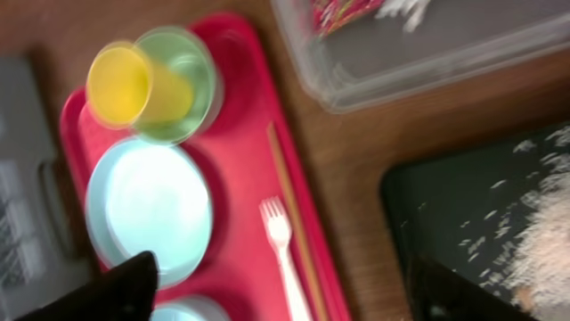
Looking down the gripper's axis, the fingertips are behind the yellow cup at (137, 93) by 24 cm.
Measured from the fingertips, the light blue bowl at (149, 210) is 32 cm away.
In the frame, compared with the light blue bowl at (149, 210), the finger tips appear lower.
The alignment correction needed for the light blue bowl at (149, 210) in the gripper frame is 17 cm to the left and 14 cm down.
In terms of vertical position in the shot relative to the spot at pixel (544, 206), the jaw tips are further down.
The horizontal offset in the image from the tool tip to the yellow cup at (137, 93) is 16 cm to the left.
